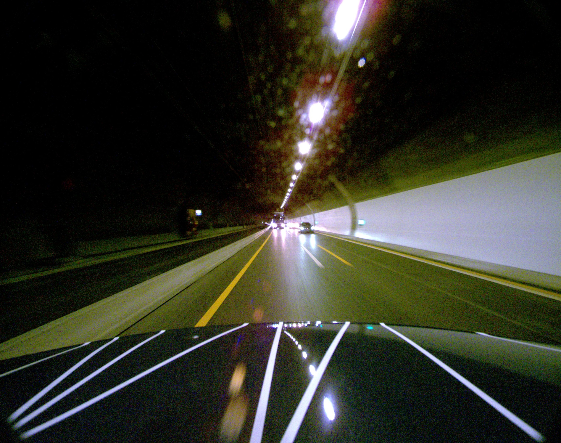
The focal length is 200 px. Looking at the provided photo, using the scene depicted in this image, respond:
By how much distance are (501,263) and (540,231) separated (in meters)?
1.45

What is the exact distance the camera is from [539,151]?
4973 millimetres

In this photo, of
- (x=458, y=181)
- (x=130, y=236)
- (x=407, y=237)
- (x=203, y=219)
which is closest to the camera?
(x=458, y=181)

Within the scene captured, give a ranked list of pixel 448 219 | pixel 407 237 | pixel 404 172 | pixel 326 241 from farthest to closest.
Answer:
pixel 326 241 → pixel 407 237 → pixel 404 172 → pixel 448 219

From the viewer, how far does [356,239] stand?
15.7 meters

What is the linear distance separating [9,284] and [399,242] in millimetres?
15983

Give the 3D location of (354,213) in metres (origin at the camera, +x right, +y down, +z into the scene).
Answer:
(6.77, -0.96, 18.35)

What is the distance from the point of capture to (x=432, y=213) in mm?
8993

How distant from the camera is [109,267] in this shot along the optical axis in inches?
327

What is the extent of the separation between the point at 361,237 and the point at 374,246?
513 cm

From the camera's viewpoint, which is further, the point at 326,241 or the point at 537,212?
the point at 326,241

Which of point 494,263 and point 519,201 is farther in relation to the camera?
point 494,263

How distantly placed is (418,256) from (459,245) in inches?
55.4

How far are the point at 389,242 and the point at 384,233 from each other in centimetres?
91

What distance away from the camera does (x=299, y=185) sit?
28790mm

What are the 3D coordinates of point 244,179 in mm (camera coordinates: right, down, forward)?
(-5042, -6010, 26755)

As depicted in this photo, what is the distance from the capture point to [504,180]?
592cm

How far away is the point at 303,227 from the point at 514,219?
879 inches

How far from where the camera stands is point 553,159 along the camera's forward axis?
4.78 metres

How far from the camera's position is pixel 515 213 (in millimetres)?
5797

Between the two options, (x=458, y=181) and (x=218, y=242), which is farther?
(x=218, y=242)

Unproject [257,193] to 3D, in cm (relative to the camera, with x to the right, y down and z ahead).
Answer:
(-512, -630, 4172)

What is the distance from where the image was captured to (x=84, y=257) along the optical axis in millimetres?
9571
